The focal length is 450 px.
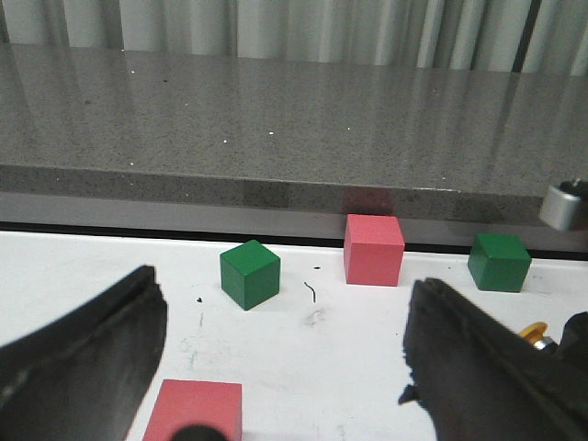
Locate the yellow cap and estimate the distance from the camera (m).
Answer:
(533, 332), 0.349 m

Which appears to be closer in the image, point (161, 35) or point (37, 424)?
point (37, 424)

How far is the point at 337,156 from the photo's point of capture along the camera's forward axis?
61.1cm

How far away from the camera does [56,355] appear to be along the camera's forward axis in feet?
0.227

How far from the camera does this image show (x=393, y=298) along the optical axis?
510mm

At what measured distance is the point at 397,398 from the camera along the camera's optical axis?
0.398 metres

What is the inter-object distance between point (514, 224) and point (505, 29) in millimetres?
694

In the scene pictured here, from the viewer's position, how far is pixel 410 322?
0.111 m

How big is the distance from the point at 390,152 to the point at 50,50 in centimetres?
84.5

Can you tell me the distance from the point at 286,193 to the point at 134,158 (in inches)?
7.85

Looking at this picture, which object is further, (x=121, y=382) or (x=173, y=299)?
(x=173, y=299)

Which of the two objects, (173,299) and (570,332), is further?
(173,299)

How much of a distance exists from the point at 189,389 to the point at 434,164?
42.3 centimetres

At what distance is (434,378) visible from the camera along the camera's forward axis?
99 mm

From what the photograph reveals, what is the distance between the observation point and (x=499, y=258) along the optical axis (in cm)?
50.5

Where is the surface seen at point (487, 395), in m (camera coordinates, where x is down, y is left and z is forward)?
(0.035, -0.034, 0.081)

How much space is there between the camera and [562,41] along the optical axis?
1.080 m

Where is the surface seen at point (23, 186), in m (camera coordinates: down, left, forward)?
(-0.017, 0.333, 0.558)
